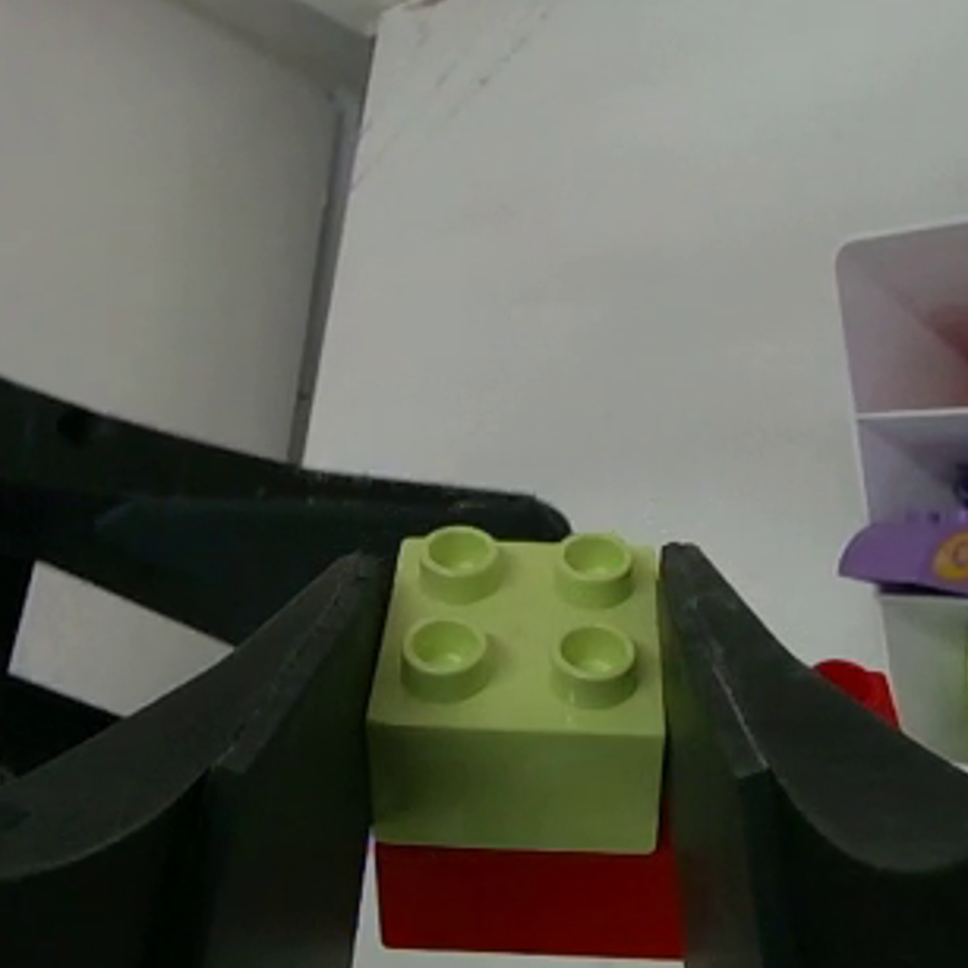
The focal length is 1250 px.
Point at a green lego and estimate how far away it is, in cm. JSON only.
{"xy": [515, 720], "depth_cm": 12.7}
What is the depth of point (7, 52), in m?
0.737
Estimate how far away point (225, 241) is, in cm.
84.2
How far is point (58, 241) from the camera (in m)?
0.752
